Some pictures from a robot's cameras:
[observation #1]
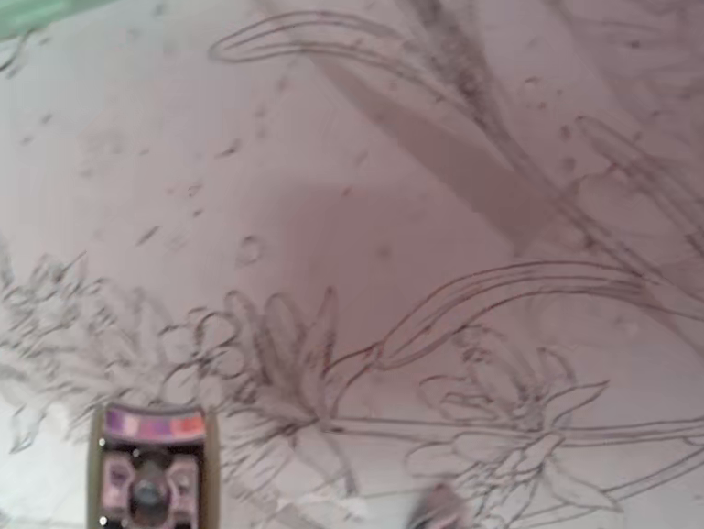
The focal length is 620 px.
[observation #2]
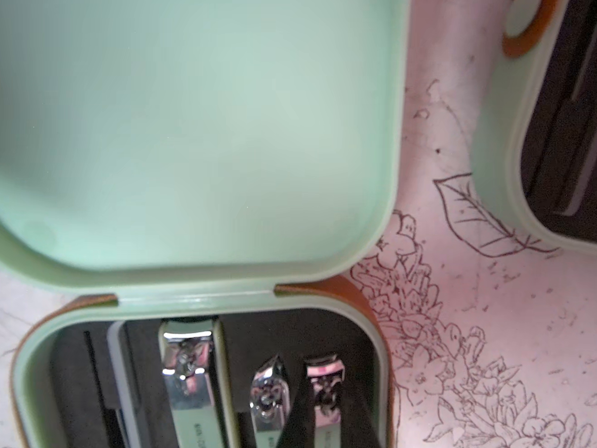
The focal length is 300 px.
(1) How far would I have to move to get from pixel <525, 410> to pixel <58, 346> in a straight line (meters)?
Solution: approximately 0.169 meters
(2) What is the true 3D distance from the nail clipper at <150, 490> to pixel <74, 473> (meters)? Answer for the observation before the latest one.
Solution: approximately 0.064 meters
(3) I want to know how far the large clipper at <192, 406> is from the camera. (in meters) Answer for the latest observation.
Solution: approximately 0.099 meters
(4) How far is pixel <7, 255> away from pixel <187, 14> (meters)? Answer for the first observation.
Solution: approximately 0.066 meters
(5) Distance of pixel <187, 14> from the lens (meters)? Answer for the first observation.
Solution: approximately 0.135 meters
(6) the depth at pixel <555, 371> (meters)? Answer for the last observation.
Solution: approximately 0.113 meters
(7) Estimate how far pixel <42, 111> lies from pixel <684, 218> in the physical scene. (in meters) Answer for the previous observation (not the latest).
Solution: approximately 0.148 meters
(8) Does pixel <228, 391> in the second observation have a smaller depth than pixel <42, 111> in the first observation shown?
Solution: yes
